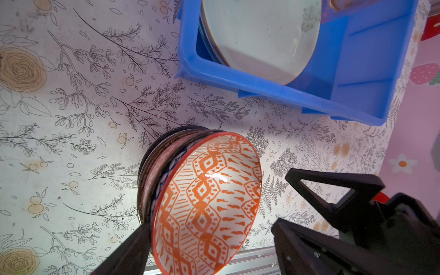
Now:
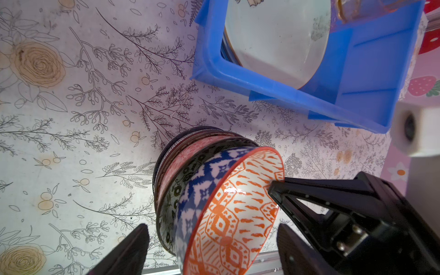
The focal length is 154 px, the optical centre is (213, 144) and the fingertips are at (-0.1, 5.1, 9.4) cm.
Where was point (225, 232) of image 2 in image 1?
[206, 228]
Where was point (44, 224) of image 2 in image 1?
[36, 226]
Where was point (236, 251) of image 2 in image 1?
[215, 246]
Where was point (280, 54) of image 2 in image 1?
[269, 48]
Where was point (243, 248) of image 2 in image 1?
[222, 244]
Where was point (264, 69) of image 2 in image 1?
[252, 65]
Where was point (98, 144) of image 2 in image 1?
[85, 147]
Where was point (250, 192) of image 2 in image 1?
[232, 191]
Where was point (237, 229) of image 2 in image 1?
[218, 227]
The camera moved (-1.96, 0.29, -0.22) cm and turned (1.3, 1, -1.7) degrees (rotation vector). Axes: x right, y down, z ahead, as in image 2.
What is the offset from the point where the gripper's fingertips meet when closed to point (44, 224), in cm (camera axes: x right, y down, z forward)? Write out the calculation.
Same point in image 1: (36, 226)
Lens distortion: small
Without the rotation = (36, 226) rotated by (-1.3, -1, 1.7) degrees = (25, 227)
Shift in x = 25 - 44 = -19 px
Pixels from centre = 25 - 213 = -188 px
Depth = (focal length · move right - pixels from centre · move ahead) / shift = (154 · (-1.96) - (-188) · (-0.22)) / (-19) = (-301.84 - 41.36) / (-19) = -343.2 / (-19) = 18.1 cm
Right of the camera ≈ -19.9 cm
Down from the camera ≈ 8.7 cm
Offset = (right, down, depth) - fingertips = (-19.9, 8.7, 18.1) - (-0.1, 5.1, 9.4) = (-19.8, 3.6, 8.7) cm
Would the fingertips close on that exact spot? no
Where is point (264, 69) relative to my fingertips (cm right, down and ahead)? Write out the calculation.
Same point in image 1: (252, 65)
Lens distortion: small
Without the rotation = (252, 65) rotated by (-1.3, -1, 1.7) degrees = (251, 71)
Shift in x = 251 - 264 = -13 px
Pixels from centre = 251 - 213 = 38 px
Depth = (focal length · move right - pixels from centre · move ahead) / shift = (154 · (-1.96) - 38 · (-0.22)) / (-13) = (-301.84 - (-8.36)) / (-13) = -293.48 / (-13) = 22.6 cm
Right of the camera ≈ 7.4 cm
Down from the camera ≈ -10.3 cm
Offset = (right, down, depth) - fingertips = (7.4, -10.3, 22.6) - (-0.1, 5.1, 9.4) = (7.5, -15.4, 13.2) cm
Would the fingertips close on that exact spot? no
